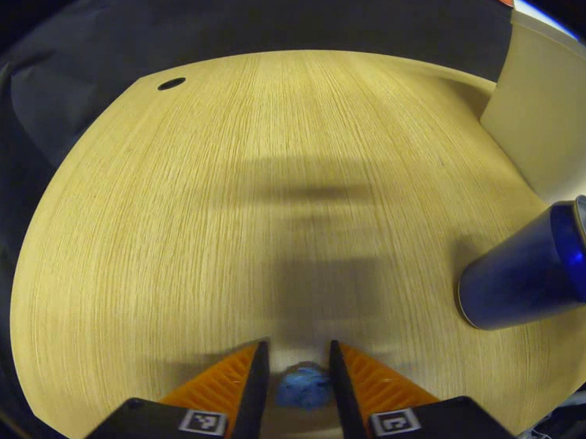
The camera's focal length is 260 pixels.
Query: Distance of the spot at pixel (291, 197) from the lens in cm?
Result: 22
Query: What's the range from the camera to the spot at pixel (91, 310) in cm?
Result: 16
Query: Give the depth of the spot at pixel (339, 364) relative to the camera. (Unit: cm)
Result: 11
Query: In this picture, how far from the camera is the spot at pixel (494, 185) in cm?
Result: 23
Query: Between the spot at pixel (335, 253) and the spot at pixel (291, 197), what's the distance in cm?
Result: 7
